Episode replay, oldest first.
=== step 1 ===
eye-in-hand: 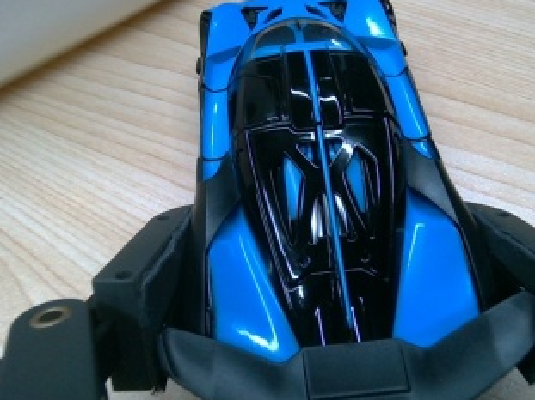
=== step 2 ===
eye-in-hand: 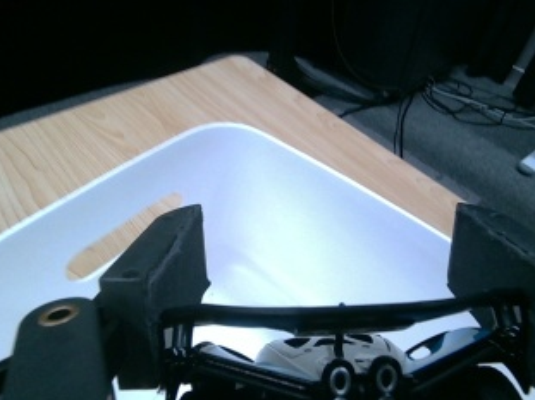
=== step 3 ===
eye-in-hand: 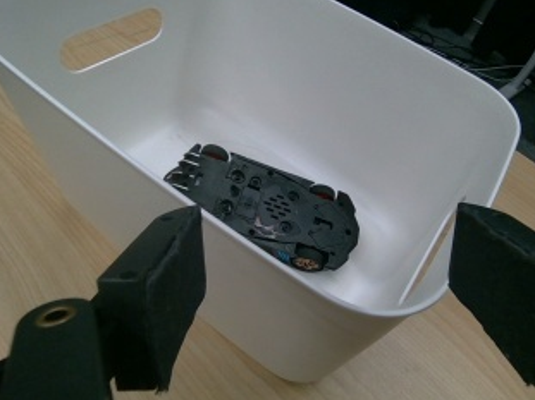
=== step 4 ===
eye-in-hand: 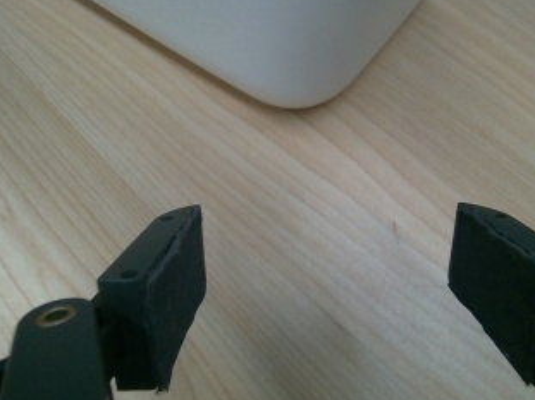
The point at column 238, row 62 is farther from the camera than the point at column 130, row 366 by 88 mm.
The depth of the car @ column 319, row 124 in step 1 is 79 mm.
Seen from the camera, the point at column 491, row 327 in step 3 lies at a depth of 80 mm.
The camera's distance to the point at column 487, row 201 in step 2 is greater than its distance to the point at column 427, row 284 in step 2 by 1102 mm.
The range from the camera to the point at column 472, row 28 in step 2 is 1720 mm.
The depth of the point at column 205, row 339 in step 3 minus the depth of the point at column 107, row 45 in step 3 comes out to -174 mm.
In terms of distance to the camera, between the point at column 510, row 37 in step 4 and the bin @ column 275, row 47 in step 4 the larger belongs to the point at column 510, row 37 in step 4.
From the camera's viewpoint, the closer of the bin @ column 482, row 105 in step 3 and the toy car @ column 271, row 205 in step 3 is the bin.
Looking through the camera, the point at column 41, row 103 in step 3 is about 179 mm away.
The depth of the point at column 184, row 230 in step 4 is 86 mm.
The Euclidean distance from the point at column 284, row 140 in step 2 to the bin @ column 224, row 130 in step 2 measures 237 mm.
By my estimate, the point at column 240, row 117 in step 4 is 172 mm from the camera.
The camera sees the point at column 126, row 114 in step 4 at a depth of 167 mm.
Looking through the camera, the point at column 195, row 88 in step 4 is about 177 mm away.
